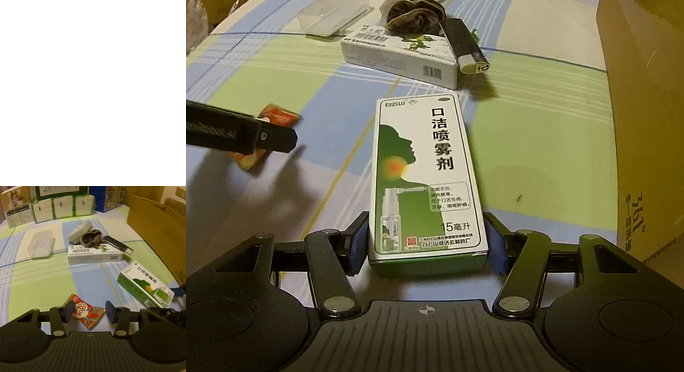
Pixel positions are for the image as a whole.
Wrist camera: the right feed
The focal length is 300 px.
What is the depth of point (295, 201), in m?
0.189
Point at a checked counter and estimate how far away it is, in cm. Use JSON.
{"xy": [538, 126], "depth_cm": 21.7}
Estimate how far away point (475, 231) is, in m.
0.121
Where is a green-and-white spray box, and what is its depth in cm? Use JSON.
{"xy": [425, 177], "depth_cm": 14.1}
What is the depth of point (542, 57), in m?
0.274
